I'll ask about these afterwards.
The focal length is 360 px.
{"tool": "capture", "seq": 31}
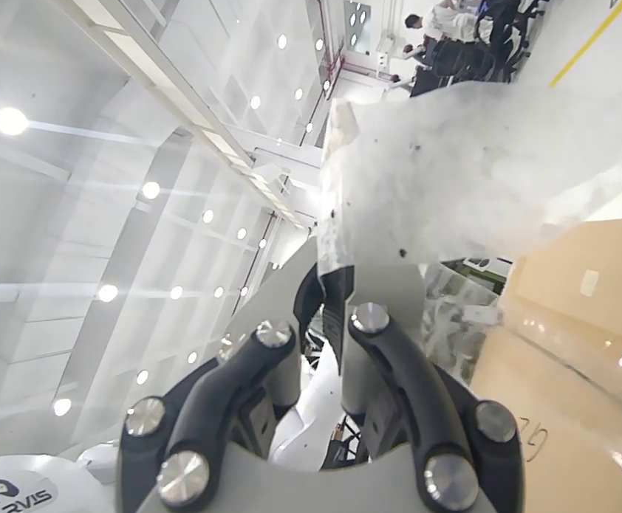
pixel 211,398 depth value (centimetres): 7.2
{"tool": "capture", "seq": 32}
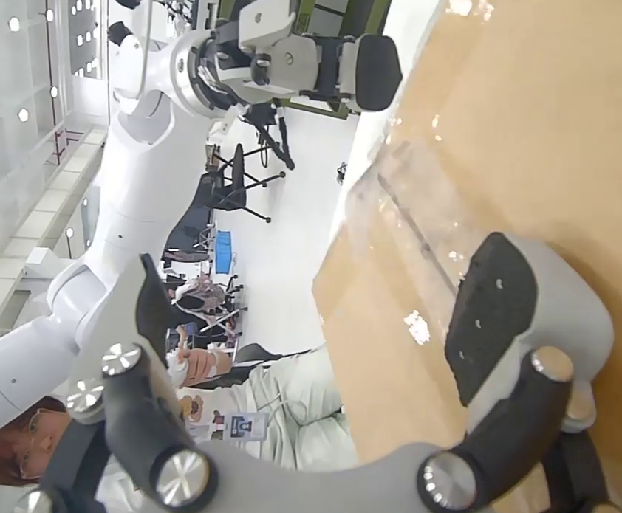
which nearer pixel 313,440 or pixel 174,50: pixel 174,50
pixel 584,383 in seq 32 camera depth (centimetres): 7.4
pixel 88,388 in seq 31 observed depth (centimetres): 489.3
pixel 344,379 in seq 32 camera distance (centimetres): 21.2
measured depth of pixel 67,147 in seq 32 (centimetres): 573.3
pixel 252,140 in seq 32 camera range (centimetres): 347.0
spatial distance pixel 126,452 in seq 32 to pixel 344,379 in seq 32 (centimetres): 15.9
